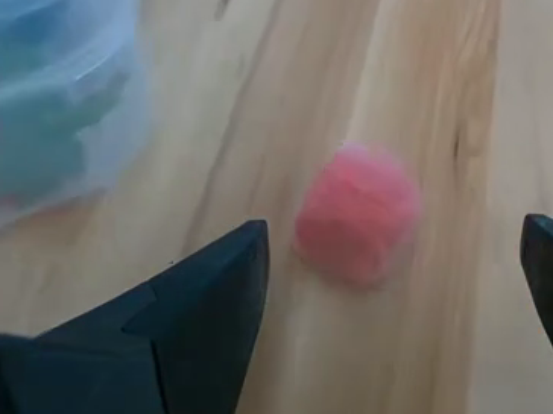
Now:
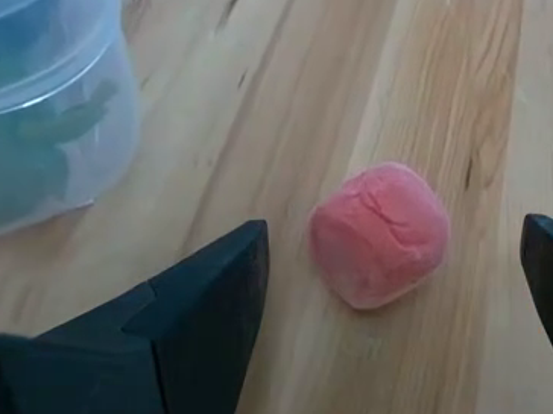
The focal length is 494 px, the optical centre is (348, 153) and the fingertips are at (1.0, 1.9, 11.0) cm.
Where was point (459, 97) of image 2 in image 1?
[445, 77]
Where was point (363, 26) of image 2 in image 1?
[352, 15]
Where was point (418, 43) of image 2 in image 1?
[404, 28]
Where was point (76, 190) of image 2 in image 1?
[94, 174]
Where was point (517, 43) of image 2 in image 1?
[497, 24]
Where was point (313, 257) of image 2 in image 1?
[311, 231]
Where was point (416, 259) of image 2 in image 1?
[407, 229]
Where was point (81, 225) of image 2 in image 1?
[98, 208]
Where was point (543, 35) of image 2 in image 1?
[521, 16]
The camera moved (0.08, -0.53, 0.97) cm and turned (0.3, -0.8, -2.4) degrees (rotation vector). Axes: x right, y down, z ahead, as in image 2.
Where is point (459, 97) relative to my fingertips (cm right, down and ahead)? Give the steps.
In image 1: (445, 77)
Lens distortion: small
Corrected for the turn = (445, 77) rotated by (-0.3, 0.8, 2.4) degrees = (455, 84)
Disparity in y = 84 − 97 = -13 px
Pixels from centre = 84 − 153 = -69 px
Depth = (focal length × move down − pixels from centre × move ahead) ÷ disparity = (494 × (-0.53) − (-69) × 0.97) ÷ (-13) = (-261.82 − (-66.93)) ÷ (-13) = -194.89 ÷ (-13) = 15.0 cm
Right of the camera = (x − centre x) × depth ÷ focal length = (459 − 348) × 15.0 ÷ 494 = 3.4 cm
Down from the camera = (y − centre y) × depth ÷ focal length = (97 − 153) × 15.0 ÷ 494 = -1.7 cm
Offset = (right, down, depth) − fingertips = (3.4, -1.7, 15.0) − (1.0, 1.9, 11.0) = (2.4, -3.6, 4.0) cm
Between the fingers? no
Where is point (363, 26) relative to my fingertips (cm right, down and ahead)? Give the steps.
In image 1: (352, 15)
Lens distortion: small
Corrected for the turn = (352, 15) rotated by (-0.3, 0.8, 2.4) degrees = (365, 18)
Disparity in y = 18 − 26 = -8 px, too small to triangulate
Estimated depth ≈ 16.0 cm
Right of the camera = (x − centre x) × depth ÷ focal length = (363 − 348) × 16.0 ÷ 494 = 0.5 cm
Down from the camera = (y − centre y) × depth ÷ focal length = (26 − 153) × 16.0 ÷ 494 = -4.1 cm
Offset = (right, down, depth) − fingertips = (0.5, -4.1, 16.0) − (1.0, 1.9, 11.0) = (-0.5, -6.0, 5.0) cm
Between the fingers? no
